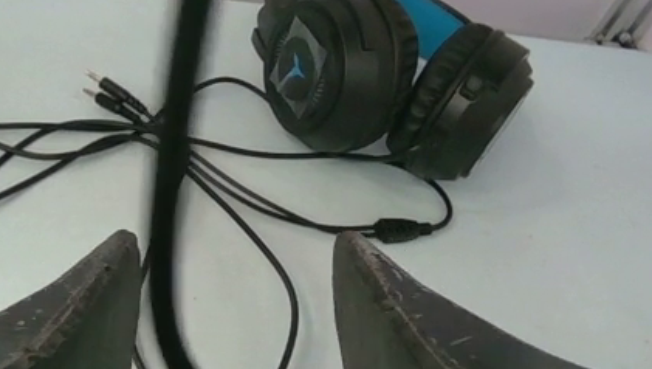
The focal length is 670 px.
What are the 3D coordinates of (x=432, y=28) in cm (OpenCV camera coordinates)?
(8.1, -12.2, 53.1)

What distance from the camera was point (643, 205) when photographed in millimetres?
504

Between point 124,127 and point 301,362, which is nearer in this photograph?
point 301,362

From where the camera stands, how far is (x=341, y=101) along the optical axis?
0.374m

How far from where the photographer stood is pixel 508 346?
0.088m

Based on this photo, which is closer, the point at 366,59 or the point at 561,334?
the point at 366,59

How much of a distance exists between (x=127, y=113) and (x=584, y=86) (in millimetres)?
399

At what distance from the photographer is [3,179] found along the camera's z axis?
343mm

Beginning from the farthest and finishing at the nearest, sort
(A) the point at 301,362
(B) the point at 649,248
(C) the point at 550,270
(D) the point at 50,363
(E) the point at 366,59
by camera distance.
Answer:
(B) the point at 649,248
(C) the point at 550,270
(E) the point at 366,59
(A) the point at 301,362
(D) the point at 50,363

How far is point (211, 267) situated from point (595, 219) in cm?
27.4

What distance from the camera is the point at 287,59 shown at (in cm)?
39.8

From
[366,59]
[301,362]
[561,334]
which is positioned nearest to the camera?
[301,362]

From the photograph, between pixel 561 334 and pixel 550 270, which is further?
pixel 550 270

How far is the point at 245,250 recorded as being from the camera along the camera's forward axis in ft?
1.195

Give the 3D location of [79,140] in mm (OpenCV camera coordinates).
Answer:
(-146, -26, 379)

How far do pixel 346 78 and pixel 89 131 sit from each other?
15.6 centimetres

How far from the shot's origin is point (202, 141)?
407mm

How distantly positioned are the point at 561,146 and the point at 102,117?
33.7cm

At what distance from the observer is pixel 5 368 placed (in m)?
0.072

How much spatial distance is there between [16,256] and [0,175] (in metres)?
0.055

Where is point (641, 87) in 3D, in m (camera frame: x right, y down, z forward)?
(0.276, -0.087, 0.627)

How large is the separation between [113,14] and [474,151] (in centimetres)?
27.1

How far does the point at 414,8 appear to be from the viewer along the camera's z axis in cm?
53.1
